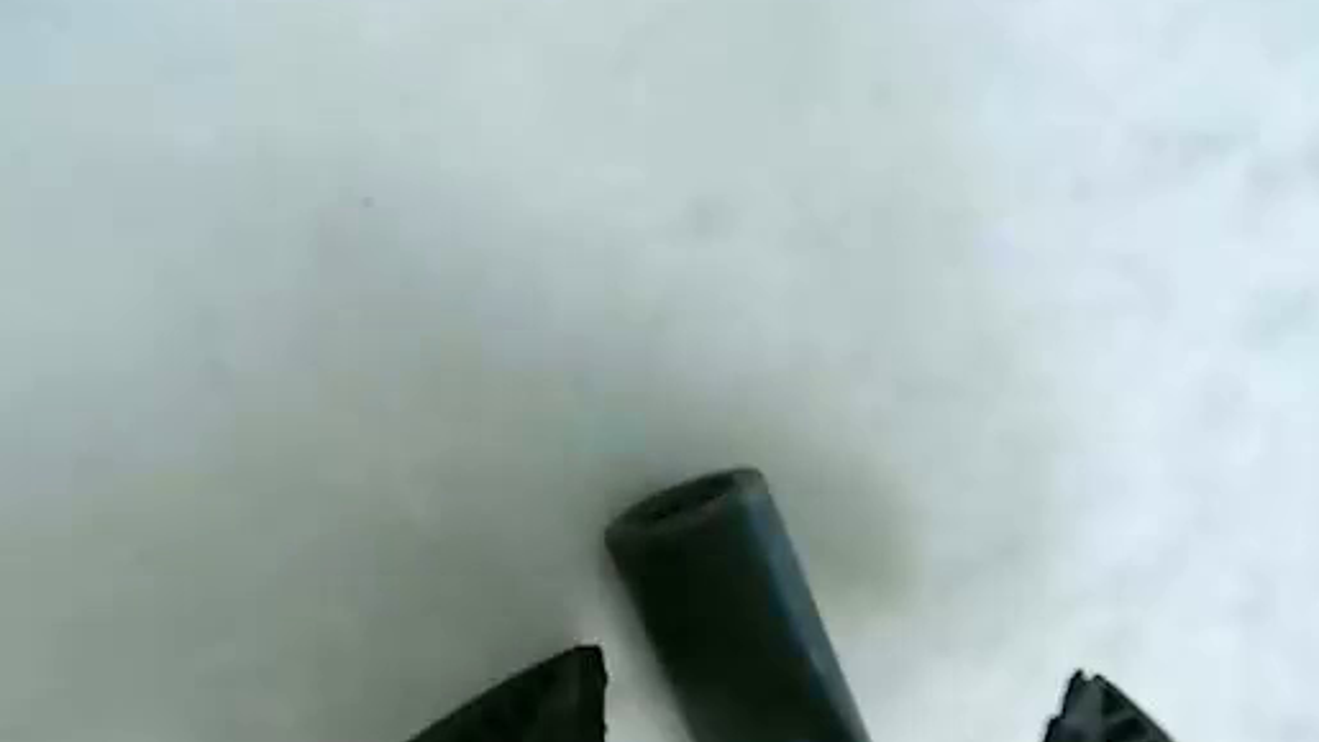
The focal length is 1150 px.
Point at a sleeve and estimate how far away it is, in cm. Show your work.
Location: (741, 651)
Opposite edges: (669, 684), (821, 617)
Apparent size = sqrt((821 - 669)^2 + (684 - 617)^2) = 166 px
Physical size: about 1.8 cm
Distance = focal length * physical size / apparent size = 1150 * 1.8 / 166 = 12.5 cm
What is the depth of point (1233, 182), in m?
0.151
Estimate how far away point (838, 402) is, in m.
0.134
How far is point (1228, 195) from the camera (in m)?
0.151
